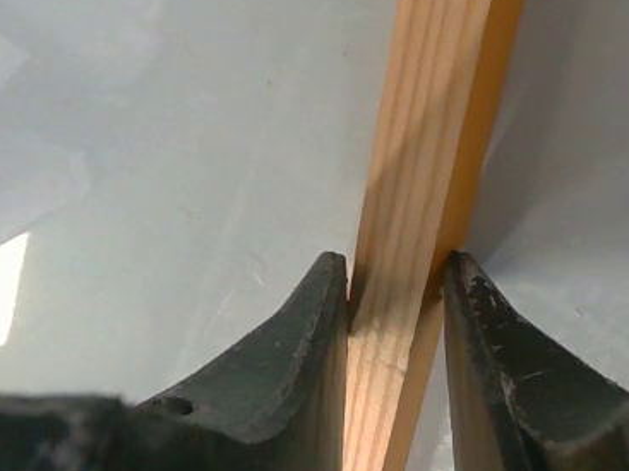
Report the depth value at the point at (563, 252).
The point at (563, 252) sits about 13.6 cm away.
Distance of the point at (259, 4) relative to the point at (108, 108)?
It comes to 5.6 cm.
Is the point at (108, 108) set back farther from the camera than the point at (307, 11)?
Yes
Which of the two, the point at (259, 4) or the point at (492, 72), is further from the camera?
I'd go with the point at (259, 4).
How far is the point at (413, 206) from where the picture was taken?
About 13.7 cm from the camera.
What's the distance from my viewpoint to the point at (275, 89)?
It's roughly 15.6 cm from the lens.
